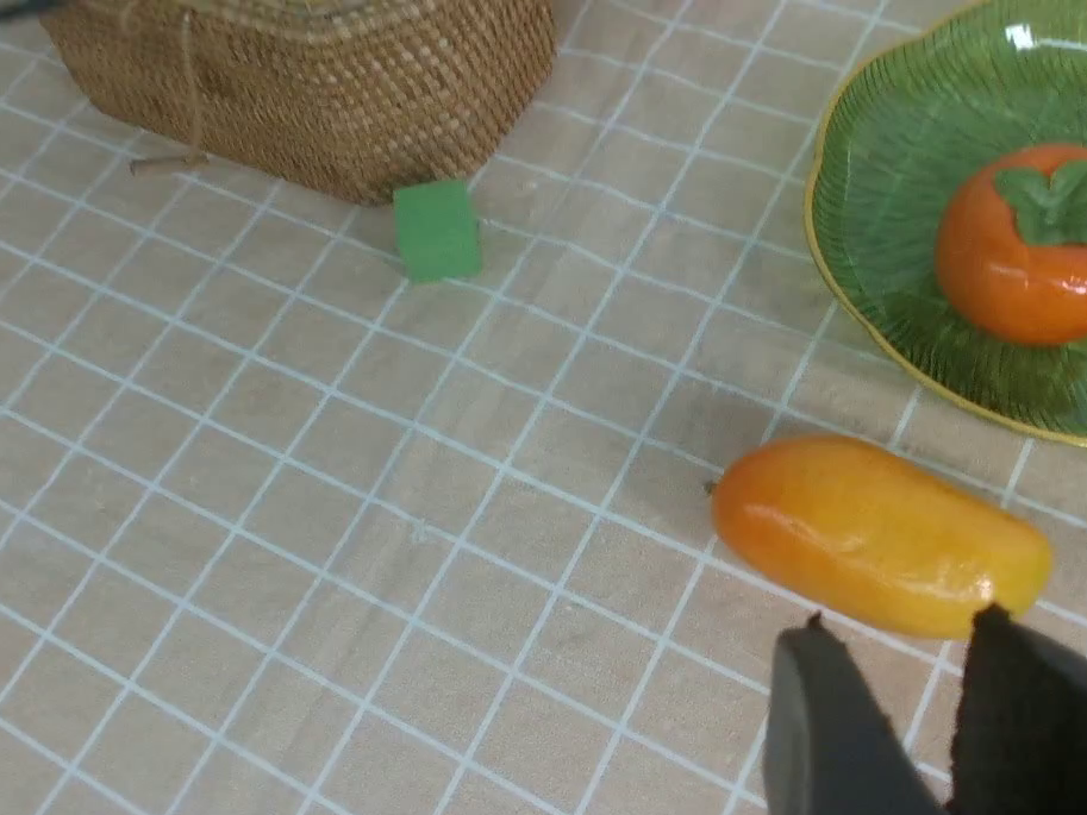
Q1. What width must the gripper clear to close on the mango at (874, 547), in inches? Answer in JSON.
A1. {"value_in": 2.4}

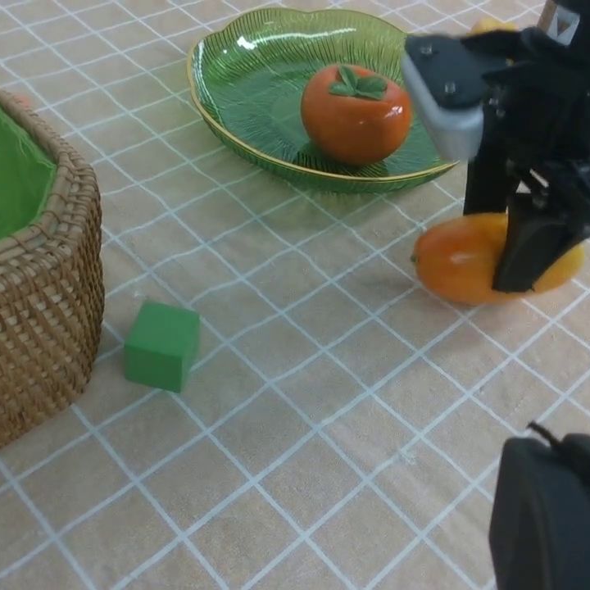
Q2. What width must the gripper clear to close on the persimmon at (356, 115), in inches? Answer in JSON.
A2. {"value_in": 3.5}

